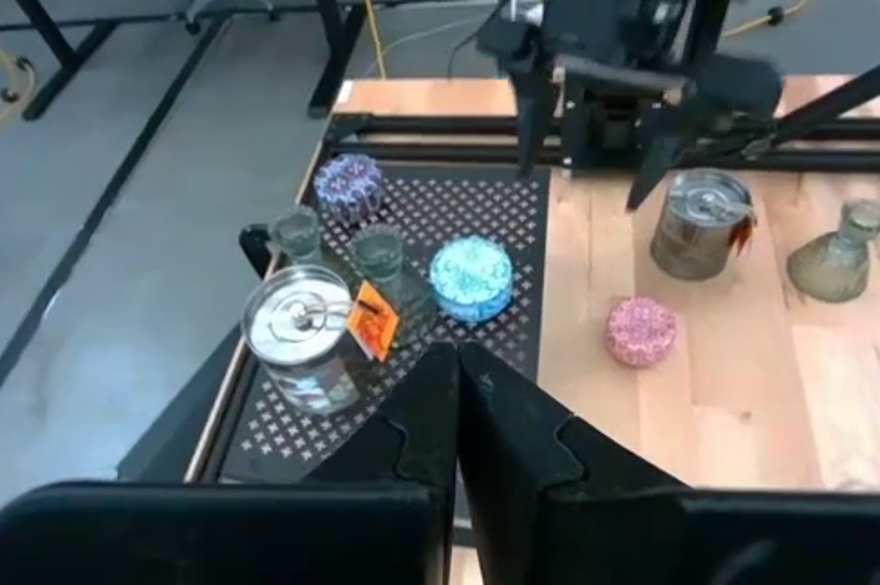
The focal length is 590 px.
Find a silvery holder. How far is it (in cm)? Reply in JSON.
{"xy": [297, 336], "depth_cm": 37.7}
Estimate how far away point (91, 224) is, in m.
2.055
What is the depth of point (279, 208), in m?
1.974
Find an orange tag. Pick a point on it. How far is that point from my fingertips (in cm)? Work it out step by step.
Where the fingertips would meet: pixel (451, 368), depth ≈ 11.0 cm
Orange tag: pixel (373, 318), depth ≈ 39.8 cm
Forward = object depth − fingertip depth = 39.8 − 11.0 = 28.8 cm
Right of the fingertips ≈ -2.7 cm
Down from the fingertips ≈ 1.7 cm
Straight-line distance = √(forward² + right² + down²) = √(28.8² + (-2.7)² + 1.7²) = 29.0 cm
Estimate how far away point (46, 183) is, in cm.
224.9
